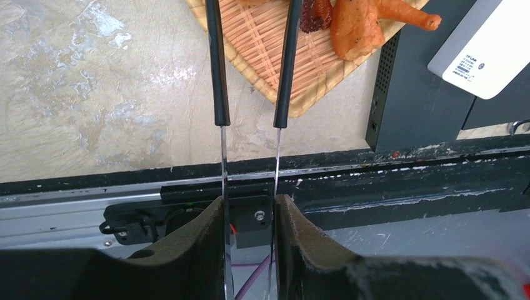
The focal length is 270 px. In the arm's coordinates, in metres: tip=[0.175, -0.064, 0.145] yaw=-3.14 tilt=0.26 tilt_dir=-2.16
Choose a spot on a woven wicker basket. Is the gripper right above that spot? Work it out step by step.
Woven wicker basket: pixel (252, 24)
Where the gripper would land: (238, 93)
Error right in the image ≈ 0.013 m
Error up in the image ≈ 0.065 m
Image right, in the arm's axes = (cos(yaw), sin(yaw)) = (cos(-3.14), sin(-3.14)) = (-1.000, -0.002)
Image up, in the arm's axes = (-sin(yaw), cos(yaw)) = (0.002, -1.000)
Move = error right × image right + error up × image up = 0.013 × (-1.000, -0.002) + 0.065 × (0.002, -1.000) = (-0.013, -0.065) m
Goal = tip + move = (0.175, -0.064) + (-0.013, -0.065) = (0.162, -0.129) m
Length of the move = √((-0.013)² + (-0.065)²) = 0.066 m
Lined up (within 0.02 m)? 0.066 ≥ 0.02, so no
